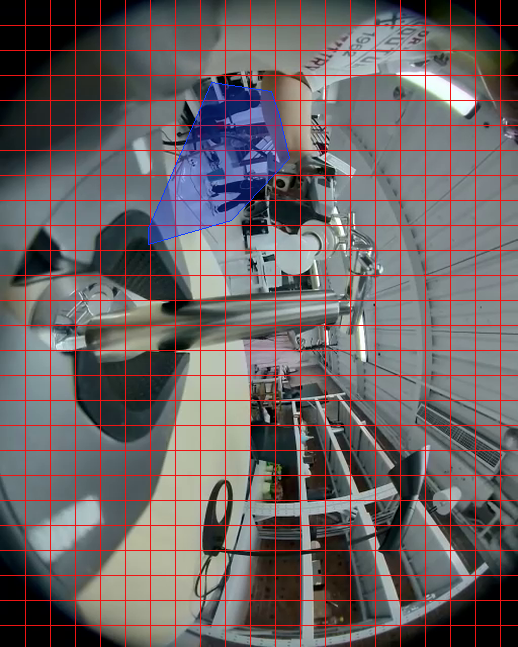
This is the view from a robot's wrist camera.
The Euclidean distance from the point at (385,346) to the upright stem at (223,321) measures 3.25 m.
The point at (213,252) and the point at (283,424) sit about 3.35 m from each other.
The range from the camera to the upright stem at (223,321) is 0.08 m.
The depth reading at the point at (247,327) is 0.09 m.
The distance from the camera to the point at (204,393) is 0.33 m.
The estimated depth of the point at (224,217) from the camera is 2.91 m.
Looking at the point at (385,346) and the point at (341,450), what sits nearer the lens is the point at (341,450).
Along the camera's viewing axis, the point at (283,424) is 2.63 m out.
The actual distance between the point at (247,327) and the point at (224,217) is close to 3.79 m.
